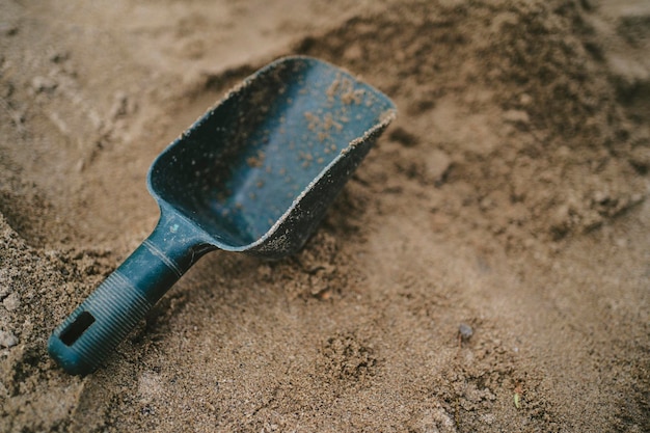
Prompt: Width of the ribbed grip on handle near x=127, y=295 please.
Response: 1.2 inches

Prompt: How long is the ribbed grip on handle near x=127, y=295 from one end to the other?
Response: 4.2 inches

Prompt: open gripper how much for the blue plastic sand scoop?
Response: 4.3 inches

Prompt: I'm trying to figure out if the blue plastic sand scoop or the ribbed grip on handle near x=127, y=295 is closer to the camera. Which?
Response: the ribbed grip on handle

Prompt: Measure the blue plastic sand scoop for me, longest side.
Response: 11.1 inches

